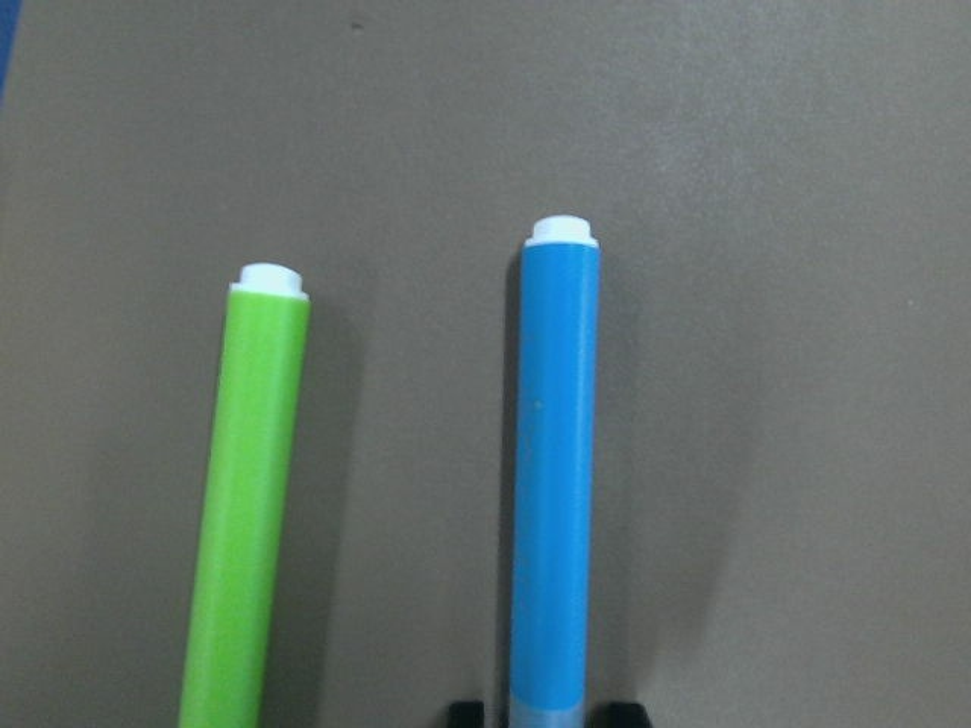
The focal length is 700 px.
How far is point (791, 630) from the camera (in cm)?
15.4
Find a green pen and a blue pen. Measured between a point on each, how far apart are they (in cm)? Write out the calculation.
Green pen: at (267, 310), depth ≈ 13.6 cm
Blue pen: at (562, 254), depth ≈ 14.1 cm
Difference across the image ≈ 5.9 cm
Depth difference = 14.1 - 13.6 = 0.5 cm
Total distance = √(difference across the image² + depth difference²) = √(5.9² + 0.5²) = 5.9 cm
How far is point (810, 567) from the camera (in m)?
0.15
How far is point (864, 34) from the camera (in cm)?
15.5
